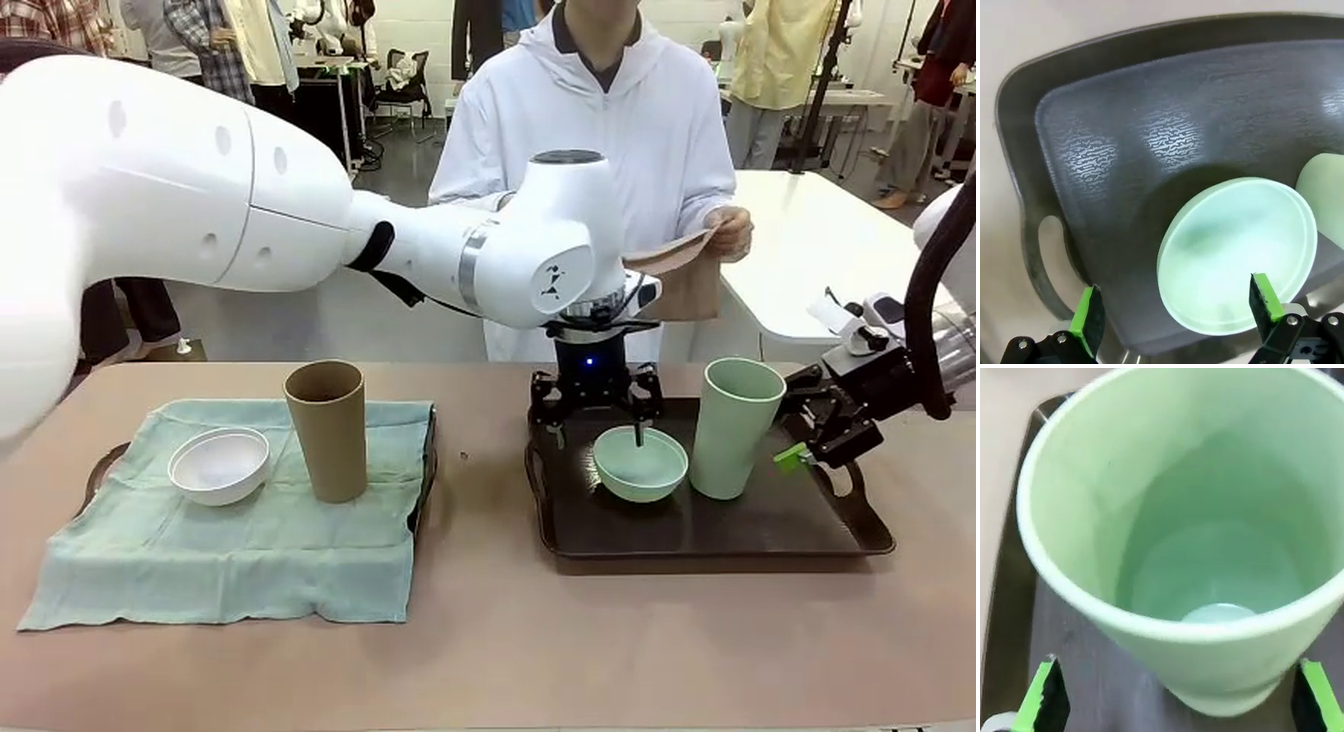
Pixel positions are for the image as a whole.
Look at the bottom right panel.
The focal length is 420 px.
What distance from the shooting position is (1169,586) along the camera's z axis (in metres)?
0.17

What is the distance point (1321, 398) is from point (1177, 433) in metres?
0.04

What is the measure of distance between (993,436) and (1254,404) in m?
0.33

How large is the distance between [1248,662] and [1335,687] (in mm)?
150

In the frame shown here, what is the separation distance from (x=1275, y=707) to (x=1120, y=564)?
0.12 m

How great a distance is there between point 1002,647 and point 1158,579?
0.404 ft

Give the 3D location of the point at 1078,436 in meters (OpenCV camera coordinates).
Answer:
(-0.022, -0.030, 0.108)

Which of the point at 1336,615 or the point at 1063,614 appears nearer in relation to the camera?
the point at 1336,615

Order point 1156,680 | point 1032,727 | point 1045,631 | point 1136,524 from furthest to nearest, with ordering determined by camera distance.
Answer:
point 1045,631
point 1156,680
point 1136,524
point 1032,727

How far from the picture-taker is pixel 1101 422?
0.11 m

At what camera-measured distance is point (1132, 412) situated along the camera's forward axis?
0.377ft

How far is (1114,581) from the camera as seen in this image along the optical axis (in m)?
0.14

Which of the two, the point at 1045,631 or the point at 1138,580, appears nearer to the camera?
the point at 1138,580

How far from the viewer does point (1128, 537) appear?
142mm

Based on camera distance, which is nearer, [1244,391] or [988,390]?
[1244,391]

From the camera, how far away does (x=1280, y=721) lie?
0.20 metres

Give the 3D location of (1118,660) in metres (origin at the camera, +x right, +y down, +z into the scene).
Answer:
(-0.025, 0.063, 0.235)

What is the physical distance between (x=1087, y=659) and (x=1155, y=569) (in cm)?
10.4

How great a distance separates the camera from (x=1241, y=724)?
0.21m

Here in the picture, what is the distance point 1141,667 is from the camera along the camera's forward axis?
0.23 m

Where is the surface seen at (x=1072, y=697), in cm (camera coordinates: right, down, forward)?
(-5.2, 8.5, 22.8)

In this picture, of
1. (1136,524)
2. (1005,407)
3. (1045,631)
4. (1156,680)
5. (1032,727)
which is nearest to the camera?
(1032,727)

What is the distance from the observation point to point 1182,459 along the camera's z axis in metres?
0.13
